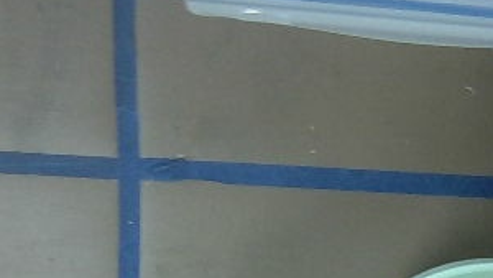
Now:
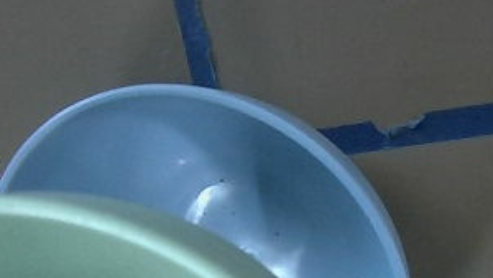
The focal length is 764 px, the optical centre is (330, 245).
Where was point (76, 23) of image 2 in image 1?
out of view
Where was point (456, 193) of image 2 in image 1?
out of view
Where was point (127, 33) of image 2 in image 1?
out of view
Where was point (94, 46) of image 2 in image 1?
out of view
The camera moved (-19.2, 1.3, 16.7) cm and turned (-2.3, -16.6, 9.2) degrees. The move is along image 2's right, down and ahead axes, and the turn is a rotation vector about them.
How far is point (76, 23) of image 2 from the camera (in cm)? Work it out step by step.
Same point in image 1: out of view, so can't triangulate
Estimated depth ≈ 26.3 cm
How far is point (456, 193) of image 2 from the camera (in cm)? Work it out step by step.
Same point in image 1: out of view, so can't triangulate
Estimated depth ≈ 24.7 cm
